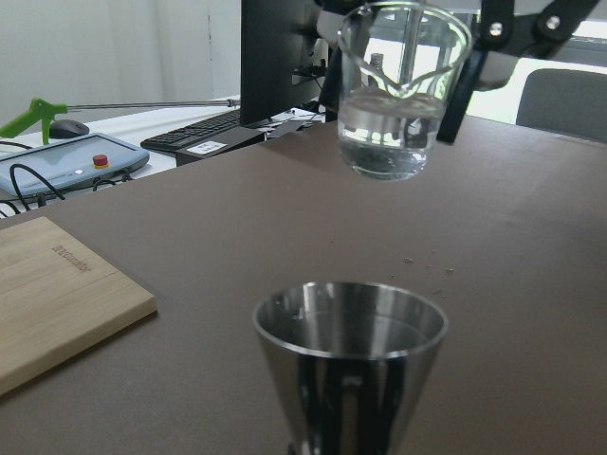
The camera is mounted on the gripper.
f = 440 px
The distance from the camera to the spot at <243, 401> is 34.1 centimetres.
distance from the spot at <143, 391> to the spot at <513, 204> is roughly 58.5 centimetres
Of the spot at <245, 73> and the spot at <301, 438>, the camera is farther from the spot at <245, 73>.
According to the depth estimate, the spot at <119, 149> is 103.3 centimetres from the camera.
